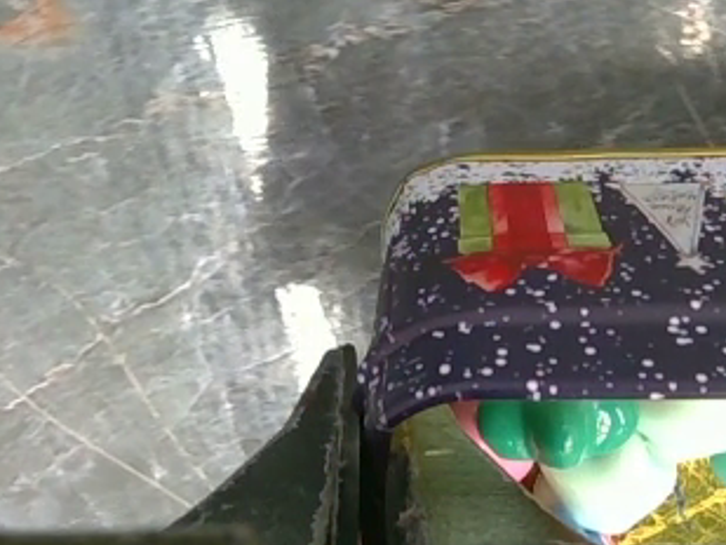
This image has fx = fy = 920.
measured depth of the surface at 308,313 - 18.3 centimeters
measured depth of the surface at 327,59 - 16.3 centimeters
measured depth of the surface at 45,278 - 18.0 centimeters
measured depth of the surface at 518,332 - 10.1 centimeters
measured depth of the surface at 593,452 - 14.4 centimeters
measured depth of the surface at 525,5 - 15.9 centimeters
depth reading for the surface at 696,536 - 17.7 centimeters
